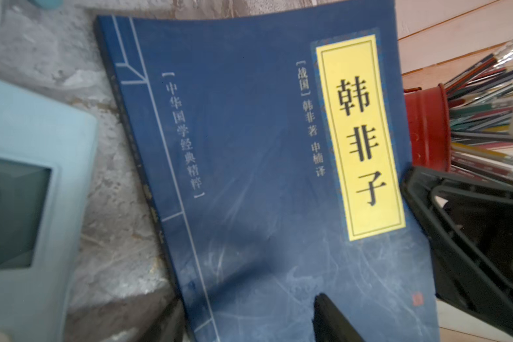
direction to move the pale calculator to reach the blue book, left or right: right
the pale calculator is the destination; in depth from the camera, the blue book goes closer
